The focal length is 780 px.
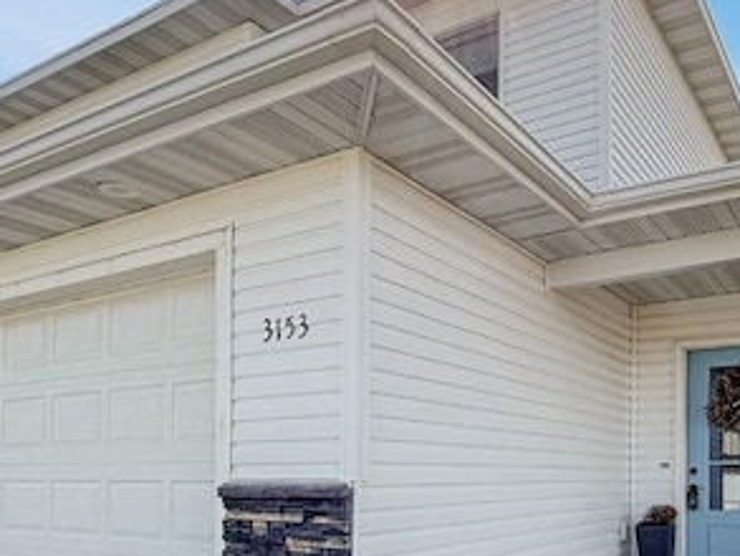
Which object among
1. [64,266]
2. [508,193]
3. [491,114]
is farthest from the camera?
[64,266]

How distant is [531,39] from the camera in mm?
6919

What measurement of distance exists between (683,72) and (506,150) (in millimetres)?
5433

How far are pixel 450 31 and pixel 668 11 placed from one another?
85.5 inches

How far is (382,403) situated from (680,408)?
3.77 meters

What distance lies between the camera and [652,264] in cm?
521

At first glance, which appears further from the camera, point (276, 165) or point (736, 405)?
point (736, 405)

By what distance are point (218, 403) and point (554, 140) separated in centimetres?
368

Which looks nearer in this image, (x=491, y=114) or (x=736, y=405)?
(x=491, y=114)

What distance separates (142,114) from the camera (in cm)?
398

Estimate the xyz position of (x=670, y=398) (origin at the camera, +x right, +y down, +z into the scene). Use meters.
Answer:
(2.72, 1.09, 6.71)

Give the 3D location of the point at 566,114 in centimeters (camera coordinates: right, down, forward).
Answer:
(170, -140, 655)

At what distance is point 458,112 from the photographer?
374 centimetres

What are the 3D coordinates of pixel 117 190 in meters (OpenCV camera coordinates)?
(-1.39, -0.49, 4.79)

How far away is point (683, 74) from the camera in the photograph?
847 cm

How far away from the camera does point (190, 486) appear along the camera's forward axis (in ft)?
16.2

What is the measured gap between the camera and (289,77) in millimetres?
3532

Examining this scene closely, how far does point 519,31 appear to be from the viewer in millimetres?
7068

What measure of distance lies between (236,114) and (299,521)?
1.99 m

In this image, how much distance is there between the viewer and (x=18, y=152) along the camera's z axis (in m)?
4.65

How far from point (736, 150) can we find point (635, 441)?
223 inches

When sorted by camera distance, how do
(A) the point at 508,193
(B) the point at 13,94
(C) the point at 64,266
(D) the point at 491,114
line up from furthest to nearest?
(B) the point at 13,94 → (C) the point at 64,266 → (A) the point at 508,193 → (D) the point at 491,114
